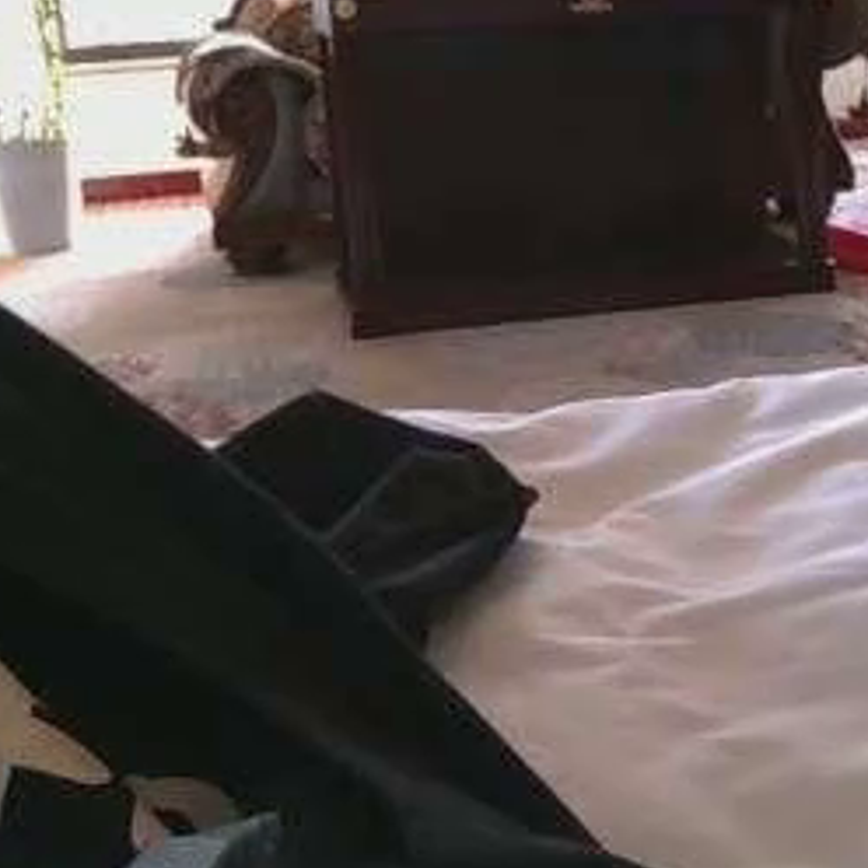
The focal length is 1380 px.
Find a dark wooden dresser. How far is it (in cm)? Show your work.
Position in the image: (575, 131)
Edges: (334, 148), (826, 118)
Apparent size = sqrt((826 - 334)^2 + (148 - 118)^2) = 493 px
Actual size: about 114.5 cm
Distance from the camera = focal length * actual size / apparent size = 1380 * 114.5 / 493 = 320.5 cm
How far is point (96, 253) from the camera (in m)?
4.069
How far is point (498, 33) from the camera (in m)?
3.024
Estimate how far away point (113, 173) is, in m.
4.611
